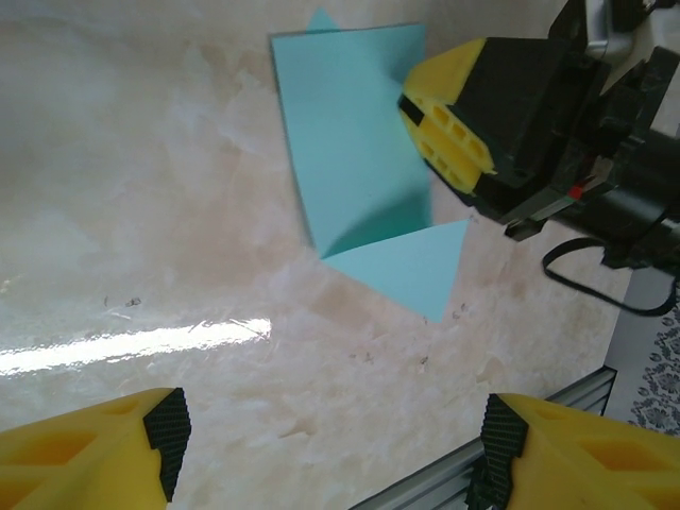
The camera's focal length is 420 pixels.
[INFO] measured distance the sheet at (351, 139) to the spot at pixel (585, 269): 39.1 cm.
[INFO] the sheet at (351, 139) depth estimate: 21.4 cm.
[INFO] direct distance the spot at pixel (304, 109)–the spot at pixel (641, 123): 13.7 cm.
